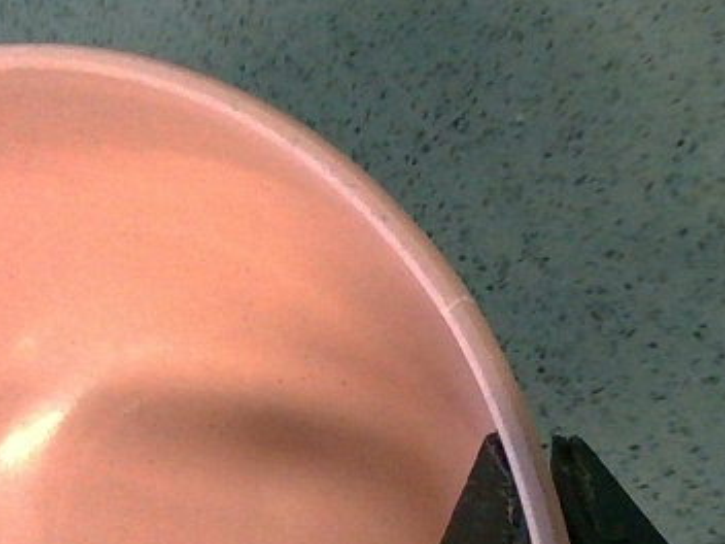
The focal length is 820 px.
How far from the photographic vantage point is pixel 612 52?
0.217 metres

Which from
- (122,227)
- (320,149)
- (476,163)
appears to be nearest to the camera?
(320,149)

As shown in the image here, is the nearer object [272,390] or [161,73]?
[161,73]

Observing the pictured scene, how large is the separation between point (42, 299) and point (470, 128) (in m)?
0.126

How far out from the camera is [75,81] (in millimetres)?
93

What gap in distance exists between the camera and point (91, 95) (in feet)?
0.316

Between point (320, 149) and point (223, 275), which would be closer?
point (320, 149)

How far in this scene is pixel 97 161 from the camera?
0.119 meters

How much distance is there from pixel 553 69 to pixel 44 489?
160mm

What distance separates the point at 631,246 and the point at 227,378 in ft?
0.371

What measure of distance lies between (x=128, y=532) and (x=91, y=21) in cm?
18.9

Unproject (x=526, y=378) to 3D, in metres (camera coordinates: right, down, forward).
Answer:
(0.042, 0.027, 0.206)

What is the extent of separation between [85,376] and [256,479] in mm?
36

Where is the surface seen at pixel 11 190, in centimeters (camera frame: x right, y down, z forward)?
(-5.2, -1.2, 12.6)

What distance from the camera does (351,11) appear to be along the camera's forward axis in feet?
0.808

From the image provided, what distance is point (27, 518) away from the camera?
0.149 m

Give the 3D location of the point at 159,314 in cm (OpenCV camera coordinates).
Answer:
(-3.4, 0.7, 14.0)

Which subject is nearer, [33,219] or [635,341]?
[33,219]

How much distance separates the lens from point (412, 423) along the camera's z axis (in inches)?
4.97

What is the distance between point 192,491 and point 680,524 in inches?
4.48

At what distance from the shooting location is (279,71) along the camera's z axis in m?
0.250

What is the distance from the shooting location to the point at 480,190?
0.723ft

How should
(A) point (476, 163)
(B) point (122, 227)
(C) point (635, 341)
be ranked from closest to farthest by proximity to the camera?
(B) point (122, 227)
(C) point (635, 341)
(A) point (476, 163)
